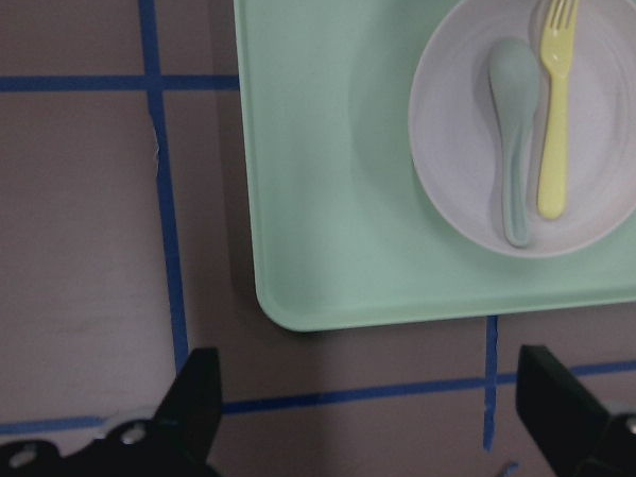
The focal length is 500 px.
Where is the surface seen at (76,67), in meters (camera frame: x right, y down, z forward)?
(-0.155, -0.110, 0.325)

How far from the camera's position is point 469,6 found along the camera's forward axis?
0.327 meters

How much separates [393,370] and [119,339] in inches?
8.05

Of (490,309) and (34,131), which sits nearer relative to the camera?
(34,131)

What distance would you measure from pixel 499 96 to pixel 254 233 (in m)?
0.196

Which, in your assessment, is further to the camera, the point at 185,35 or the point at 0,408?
the point at 0,408

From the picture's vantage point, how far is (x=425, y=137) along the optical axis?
1.146ft

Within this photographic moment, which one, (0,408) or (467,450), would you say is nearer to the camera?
(0,408)

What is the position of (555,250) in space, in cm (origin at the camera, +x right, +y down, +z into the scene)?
(18.3, 0.9, 37.7)

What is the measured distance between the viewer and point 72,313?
0.349m

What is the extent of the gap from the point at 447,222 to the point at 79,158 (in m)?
0.261

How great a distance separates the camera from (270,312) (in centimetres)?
35.5

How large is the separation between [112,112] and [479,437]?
37.2cm

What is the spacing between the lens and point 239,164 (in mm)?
347

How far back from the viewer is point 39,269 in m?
0.341

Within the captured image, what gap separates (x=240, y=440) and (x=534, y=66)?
0.349m

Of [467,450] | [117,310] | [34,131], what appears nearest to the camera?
[34,131]

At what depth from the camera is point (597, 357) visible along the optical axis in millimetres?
408

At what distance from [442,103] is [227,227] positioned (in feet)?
0.575

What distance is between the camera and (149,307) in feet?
1.164

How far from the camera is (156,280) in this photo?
35.3 centimetres

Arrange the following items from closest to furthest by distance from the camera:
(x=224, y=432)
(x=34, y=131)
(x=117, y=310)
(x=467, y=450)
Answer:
(x=34, y=131), (x=117, y=310), (x=224, y=432), (x=467, y=450)

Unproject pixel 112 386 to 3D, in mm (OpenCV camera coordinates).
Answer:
(-148, 106, 360)
